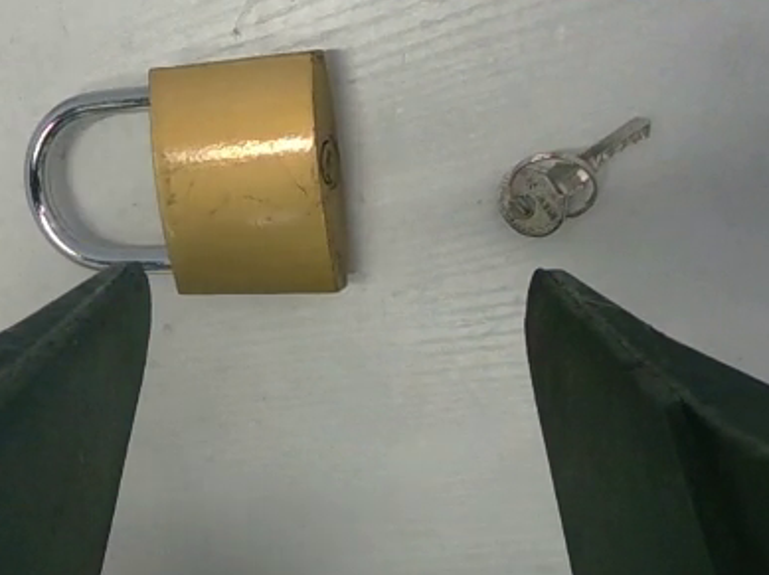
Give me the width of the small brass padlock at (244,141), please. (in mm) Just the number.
64
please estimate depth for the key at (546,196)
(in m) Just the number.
0.227
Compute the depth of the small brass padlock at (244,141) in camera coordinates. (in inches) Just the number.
9.0
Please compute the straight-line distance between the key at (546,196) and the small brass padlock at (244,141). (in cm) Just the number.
8.1
